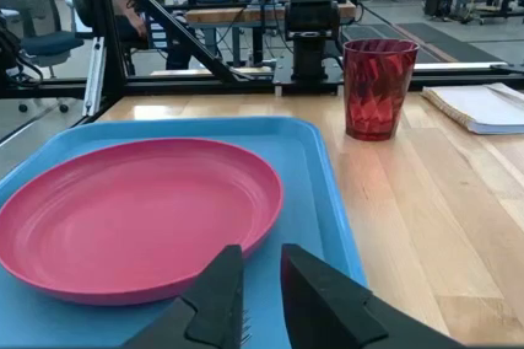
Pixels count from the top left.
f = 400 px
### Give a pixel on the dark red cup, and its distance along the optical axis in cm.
[378, 86], 47.9 centimeters

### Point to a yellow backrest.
No yellow backrest in view, so I can't say.

